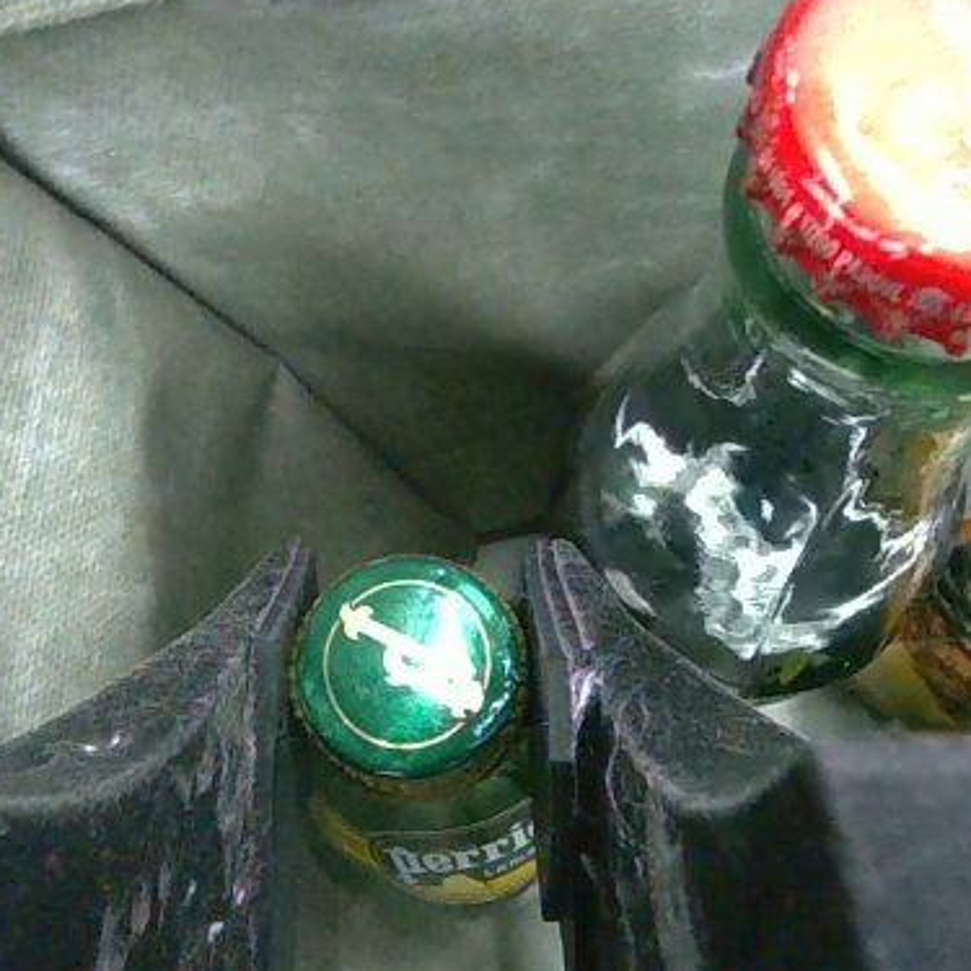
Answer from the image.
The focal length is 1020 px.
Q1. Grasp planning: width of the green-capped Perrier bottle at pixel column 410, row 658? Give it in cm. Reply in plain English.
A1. The green-capped Perrier bottle at pixel column 410, row 658 is approximately 2.3 centimeters in width.

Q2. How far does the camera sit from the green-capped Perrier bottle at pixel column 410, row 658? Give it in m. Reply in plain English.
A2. The green-capped Perrier bottle at pixel column 410, row 658 sits 0.109 meters from the camera.

